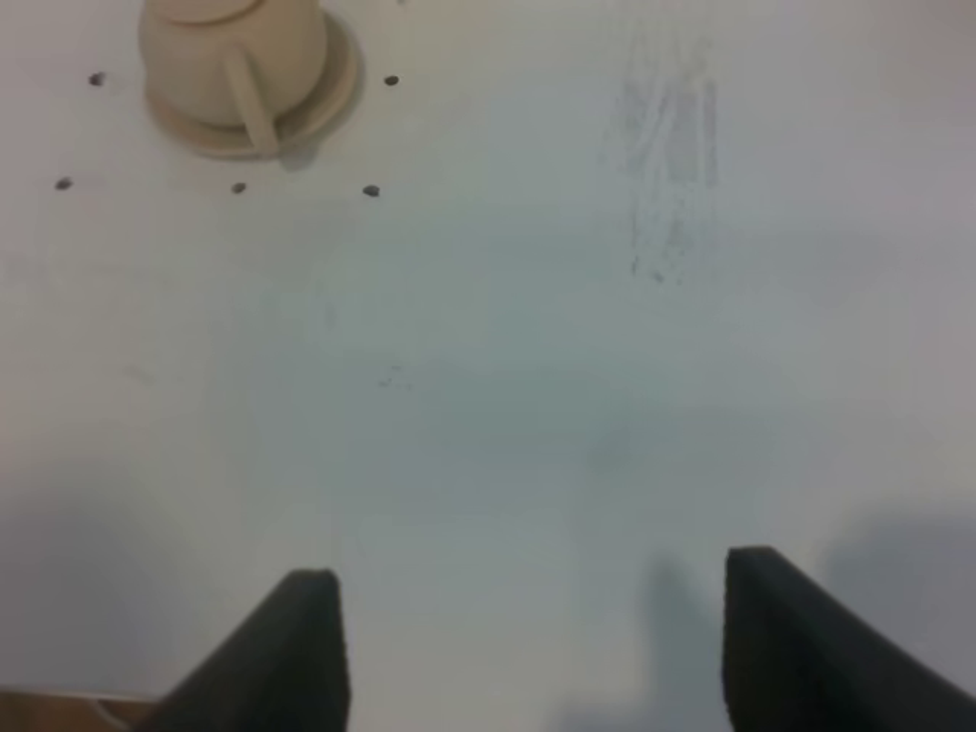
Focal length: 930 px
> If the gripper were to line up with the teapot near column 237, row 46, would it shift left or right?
left
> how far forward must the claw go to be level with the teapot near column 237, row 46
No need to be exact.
0.34 m
